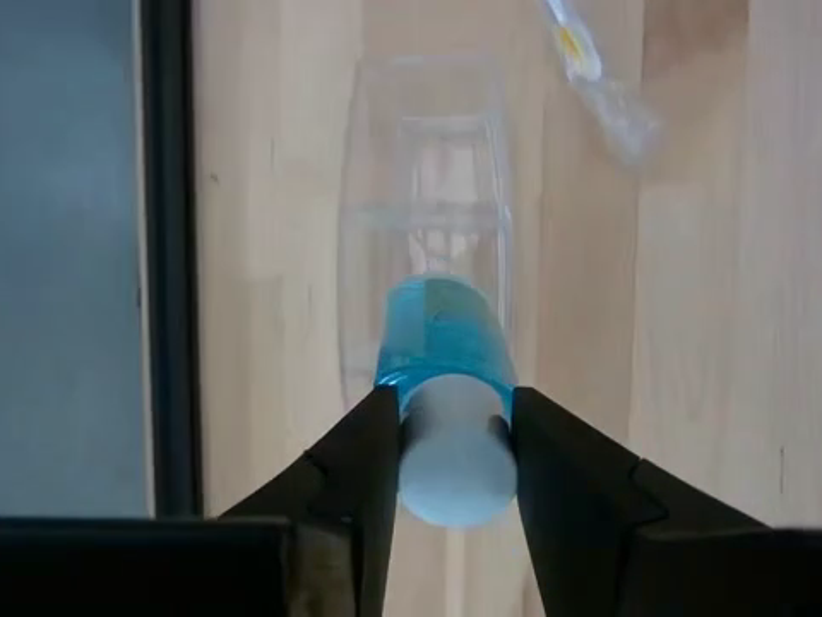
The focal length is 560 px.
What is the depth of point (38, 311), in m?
1.329
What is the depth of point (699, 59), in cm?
26.7
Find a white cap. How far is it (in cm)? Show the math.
Location: (458, 470)
Edges: (458, 376), (458, 525)
Span in the image = 525 − 376 = 149 px
Physical span ≈ 2.7 cm
Distance from the camera = focal length × physical span ÷ span in the image = 560 × 2.7 ÷ 149 = 10.1 cm
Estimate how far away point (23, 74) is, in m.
1.293
